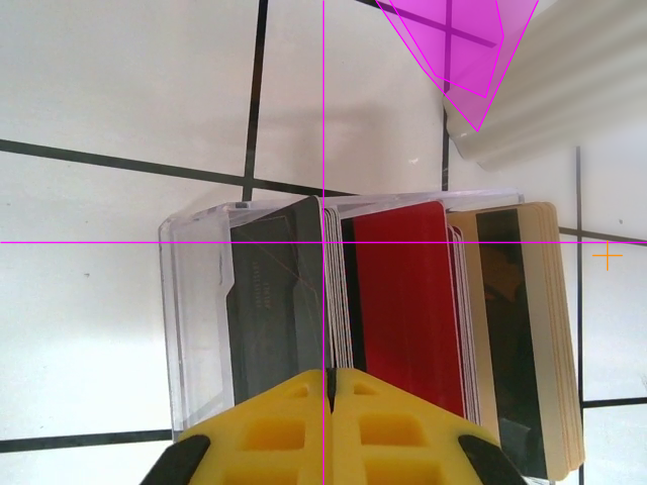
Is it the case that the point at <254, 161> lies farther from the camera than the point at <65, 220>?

Yes.

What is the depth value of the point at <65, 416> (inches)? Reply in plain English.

The camera sees the point at <65, 416> at a depth of 5.4 in.

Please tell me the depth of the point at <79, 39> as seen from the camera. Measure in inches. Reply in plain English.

From the look of it, the point at <79, 39> is 5.8 in from the camera.

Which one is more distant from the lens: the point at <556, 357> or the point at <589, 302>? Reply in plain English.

Measured from the camera, the farther of the point at <556, 357> and the point at <589, 302> is the point at <589, 302>.

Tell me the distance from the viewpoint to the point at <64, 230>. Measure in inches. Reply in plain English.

The scene depth at the point at <64, 230> is 5.5 in.

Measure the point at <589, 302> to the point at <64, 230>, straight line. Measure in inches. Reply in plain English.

distance from the point at <589, 302> to the point at <64, 230> is roughly 10.7 in

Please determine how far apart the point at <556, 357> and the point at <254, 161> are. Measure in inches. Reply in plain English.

The segment joining the point at <556, 357> and the point at <254, 161> has a length of 5.2 in.

